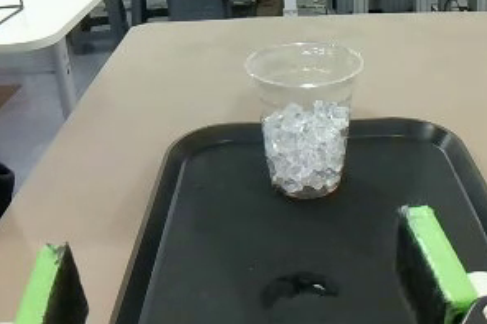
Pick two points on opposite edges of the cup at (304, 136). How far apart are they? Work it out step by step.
Physical span ≈ 12.4 cm
Edges: (304, 43), (304, 198)
Apparent span = 198 - 43 = 155 px
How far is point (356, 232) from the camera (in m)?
0.425
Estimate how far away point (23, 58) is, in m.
0.931
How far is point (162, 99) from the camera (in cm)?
66.5
